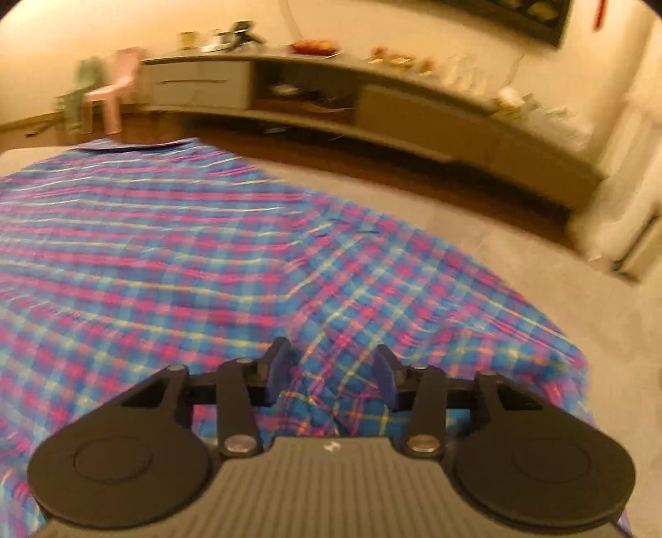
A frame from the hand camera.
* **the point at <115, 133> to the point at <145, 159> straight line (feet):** 5.9
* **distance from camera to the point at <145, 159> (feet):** 1.0
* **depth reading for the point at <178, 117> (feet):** 4.9
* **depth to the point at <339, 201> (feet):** 0.8
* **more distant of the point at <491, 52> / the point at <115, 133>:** point at <115, 133>
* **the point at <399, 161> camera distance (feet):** 4.3
